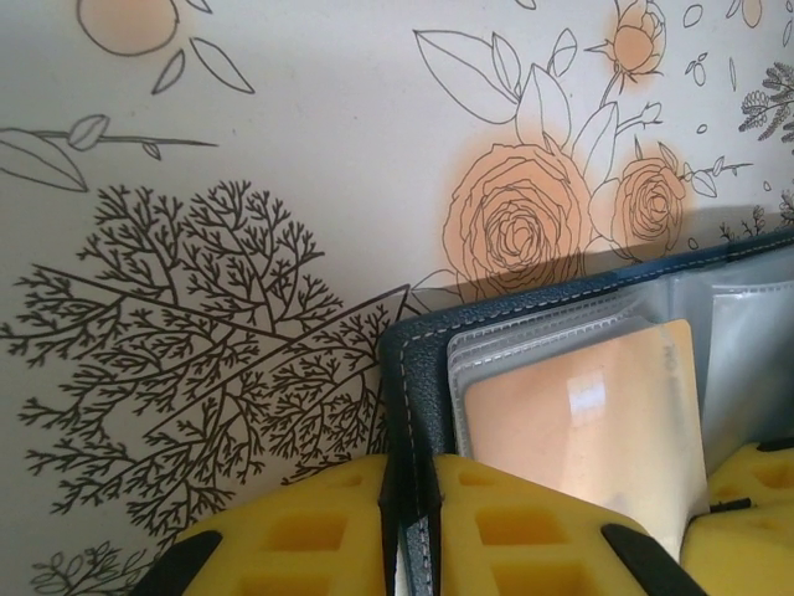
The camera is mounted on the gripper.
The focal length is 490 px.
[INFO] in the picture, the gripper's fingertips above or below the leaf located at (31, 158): Below.
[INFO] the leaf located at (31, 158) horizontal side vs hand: Left.
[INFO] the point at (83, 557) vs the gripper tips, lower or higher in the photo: Lower.
